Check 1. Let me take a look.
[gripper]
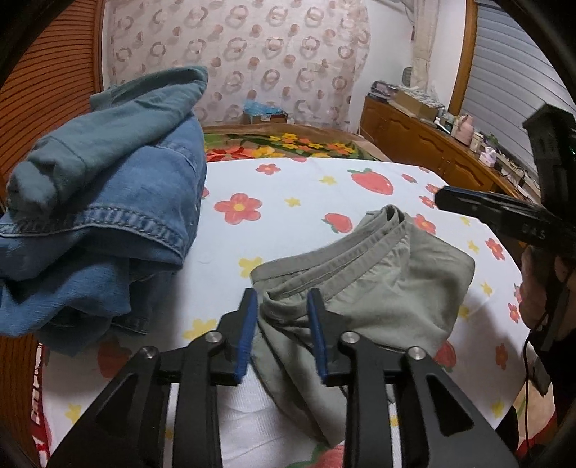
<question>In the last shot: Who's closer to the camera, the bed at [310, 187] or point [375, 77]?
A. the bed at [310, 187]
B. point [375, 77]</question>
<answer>A.</answer>
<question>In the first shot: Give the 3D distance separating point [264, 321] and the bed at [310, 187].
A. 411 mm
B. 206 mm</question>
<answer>B.</answer>
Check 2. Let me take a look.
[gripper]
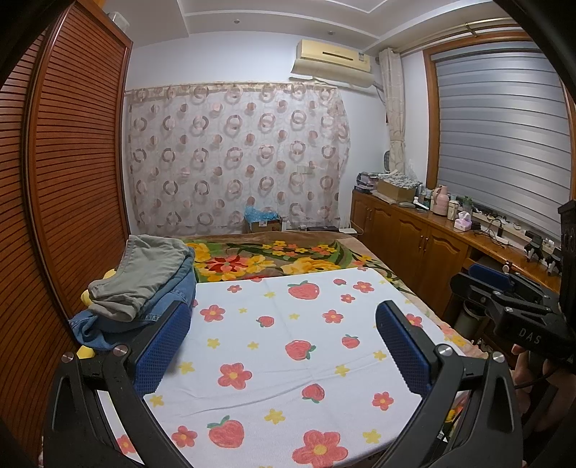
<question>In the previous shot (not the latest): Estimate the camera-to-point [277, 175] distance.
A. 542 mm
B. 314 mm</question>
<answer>B.</answer>
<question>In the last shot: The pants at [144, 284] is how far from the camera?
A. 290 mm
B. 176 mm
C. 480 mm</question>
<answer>A.</answer>
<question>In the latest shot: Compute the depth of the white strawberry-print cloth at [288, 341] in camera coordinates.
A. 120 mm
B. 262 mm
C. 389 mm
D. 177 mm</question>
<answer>C.</answer>
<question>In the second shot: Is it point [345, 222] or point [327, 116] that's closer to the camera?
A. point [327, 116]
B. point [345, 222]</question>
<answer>A.</answer>
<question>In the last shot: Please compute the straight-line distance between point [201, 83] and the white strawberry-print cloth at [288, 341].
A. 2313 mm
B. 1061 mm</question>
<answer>A.</answer>
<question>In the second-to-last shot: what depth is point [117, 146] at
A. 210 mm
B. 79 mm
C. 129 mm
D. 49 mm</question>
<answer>B.</answer>
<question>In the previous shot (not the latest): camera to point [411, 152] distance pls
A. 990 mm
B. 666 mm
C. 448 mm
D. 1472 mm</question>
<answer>D.</answer>
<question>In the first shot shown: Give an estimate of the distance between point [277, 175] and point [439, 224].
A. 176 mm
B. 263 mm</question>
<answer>B.</answer>
